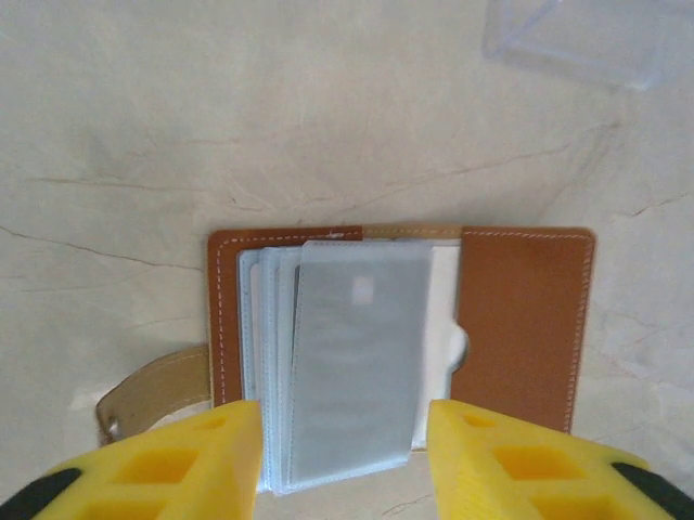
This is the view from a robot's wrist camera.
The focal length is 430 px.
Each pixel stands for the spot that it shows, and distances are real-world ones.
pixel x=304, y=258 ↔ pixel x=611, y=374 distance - 22.1 centimeters
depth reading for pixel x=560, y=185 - 20.6 centimeters
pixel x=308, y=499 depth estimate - 18.3 centimeters
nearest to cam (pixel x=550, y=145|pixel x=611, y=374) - pixel x=550, y=145
